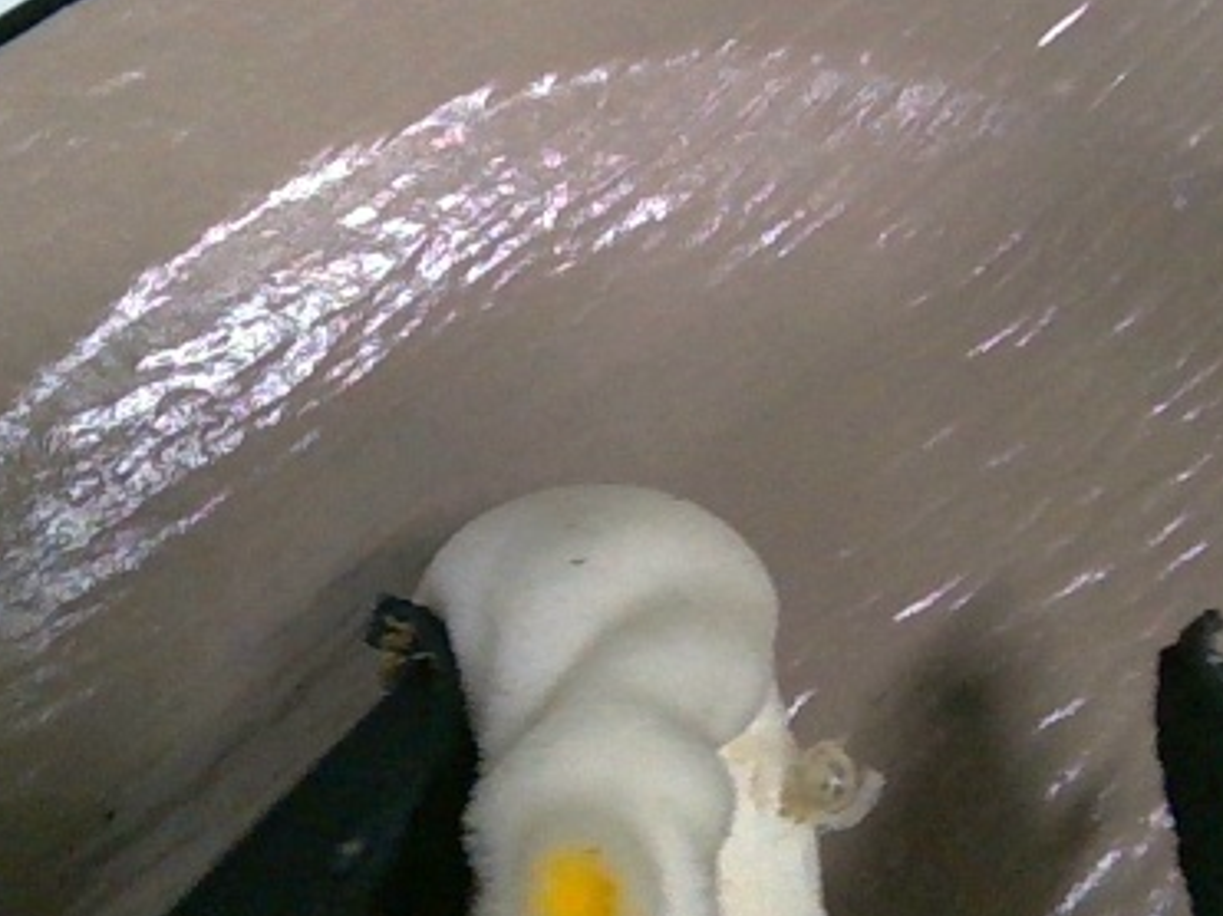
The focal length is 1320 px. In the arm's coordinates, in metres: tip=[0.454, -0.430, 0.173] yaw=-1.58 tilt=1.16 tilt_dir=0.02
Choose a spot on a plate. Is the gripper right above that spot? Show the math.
Plate: at (1059, 222)
Going straight down, the gripper lands at: (814, 730)
Offset right in the image ~ 0.028 m
Offset up in the image ~ 0.051 m
Image right, in the arm's axes = (cos(yaw), sin(yaw)) = (cos(-1.58), sin(-1.58)) = (-0.009, -1.000)
Image up, in the arm's axes = (-sin(yaw), cos(yaw)) = (1.000, -0.009)
Move = offset right * image right + offset up * image up = 0.028 * (-0.009, -1.000) + 0.051 * (1.000, -0.009) = (0.051, -0.028) m
Target = tip + move = (0.454, -0.430) + (0.051, -0.028) = (0.505, -0.458) m
Length of the move = sqrt(0.051**2 + (-0.028)**2) = 0.058 m
Lined up (within 0.02 m)? 0.058 >= 0.02, so no
